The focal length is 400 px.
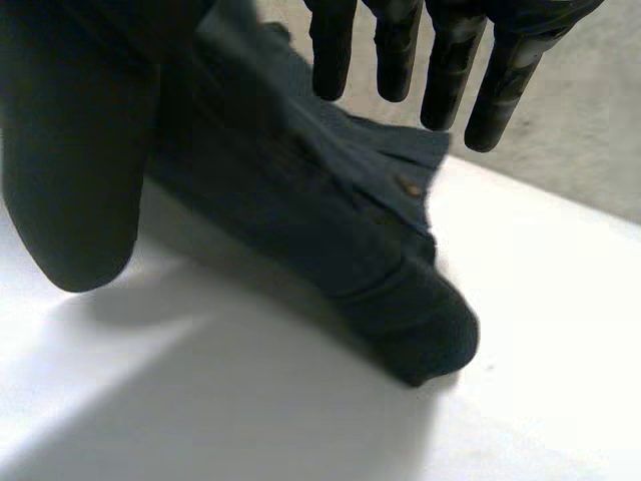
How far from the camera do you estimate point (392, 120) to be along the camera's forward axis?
632 mm

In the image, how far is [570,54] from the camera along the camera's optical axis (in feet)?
1.691

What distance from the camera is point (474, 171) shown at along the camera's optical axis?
57.1 centimetres

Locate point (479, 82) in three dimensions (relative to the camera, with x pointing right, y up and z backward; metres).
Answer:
(0.234, 0.223, -0.567)

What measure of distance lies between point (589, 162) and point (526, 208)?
12.9 cm

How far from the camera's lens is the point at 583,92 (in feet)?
1.710

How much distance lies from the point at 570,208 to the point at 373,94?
334 millimetres

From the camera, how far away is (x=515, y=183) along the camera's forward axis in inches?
22.21

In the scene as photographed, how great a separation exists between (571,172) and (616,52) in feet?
0.510

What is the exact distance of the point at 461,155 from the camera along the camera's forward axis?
1.976ft

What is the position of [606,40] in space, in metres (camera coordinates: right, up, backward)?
(0.367, 0.250, -0.496)

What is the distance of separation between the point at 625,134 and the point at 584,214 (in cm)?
11.6

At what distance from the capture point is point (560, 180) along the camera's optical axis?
1.838 feet

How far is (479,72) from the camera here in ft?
1.848

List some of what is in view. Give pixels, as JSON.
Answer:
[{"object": "shorts", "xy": [331, 221]}]
